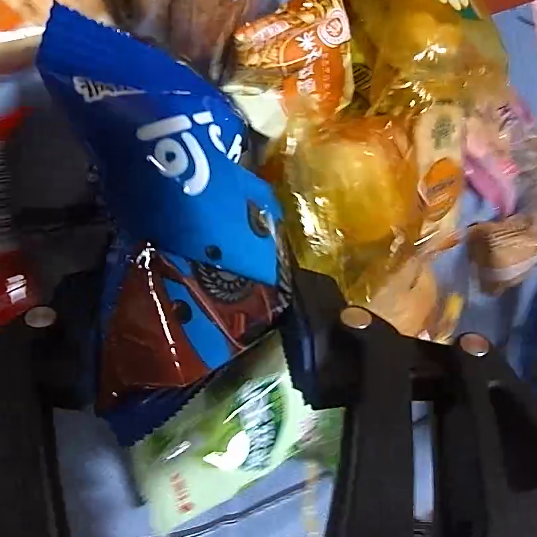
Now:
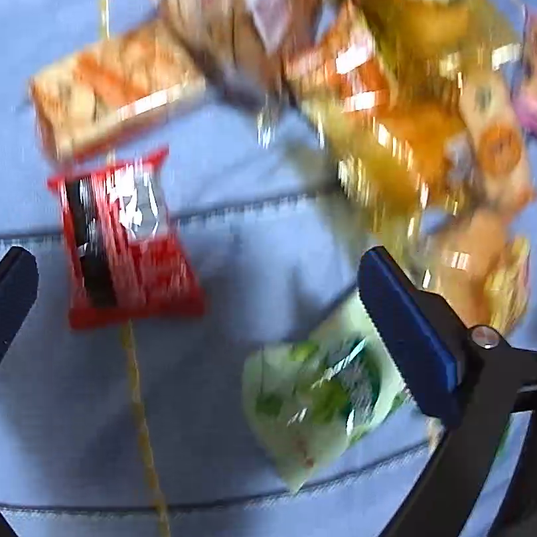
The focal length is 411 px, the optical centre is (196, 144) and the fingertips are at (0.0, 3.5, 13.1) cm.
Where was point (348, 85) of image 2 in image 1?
[297, 76]
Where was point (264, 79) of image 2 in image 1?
[204, 38]
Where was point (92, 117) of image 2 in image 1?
out of view
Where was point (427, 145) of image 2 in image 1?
[396, 177]
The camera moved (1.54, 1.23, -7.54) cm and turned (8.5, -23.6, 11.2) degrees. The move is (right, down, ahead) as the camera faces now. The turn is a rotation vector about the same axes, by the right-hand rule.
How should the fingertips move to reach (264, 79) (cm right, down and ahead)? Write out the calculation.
Match in image 1: (204, 38)
Lens distortion: small
Without the rotation = (204, 38) rotated by (-8.5, 23.6, -11.2) degrees = (364, 78)
Parallax in x = 364 - 264 = 100 px
Pixels from centre = 364 - 196 = 168 px
Depth = (focal length * move right - pixels from centre * move ahead) / parallax = (411 * 1.54 - 168 * (-7.54)) / 100 = (632.94 - (-1266.72)) / 100 = 1899.66 / 100 = 19.0 cm
Right of the camera = (x - centre x) * depth / focal length = (264 - 196) * 19.0 / 411 = 3.1 cm
Down from the camera = (y - centre y) * depth / focal length = (79 - 144) * 19.0 / 411 = -3.0 cm
Offset = (right, down, depth) - fingertips = (3.1, -3.0, 19.0) - (0.0, 3.5, 13.1) = (3.1, -6.5, 5.9) cm
Is that point where the fingertips would close? no
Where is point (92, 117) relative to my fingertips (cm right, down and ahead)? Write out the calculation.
Match in image 1: out of view, so can't triangulate
Estimated depth: about 19.0 cm
Right of the camera = (x - centre x) * depth / focal length = (92 - 196) * 19.0 / 411 = -4.8 cm
Down from the camera = (y - centre y) * depth / focal length = (117 - 144) * 19.0 / 411 = -1.2 cm
Offset = (right, down, depth) - fingertips = (-4.8, -1.2, 19.0) - (0.0, 3.5, 13.1) = (-4.8, -4.7, 5.9) cm
Is that point where the fingertips would close? no
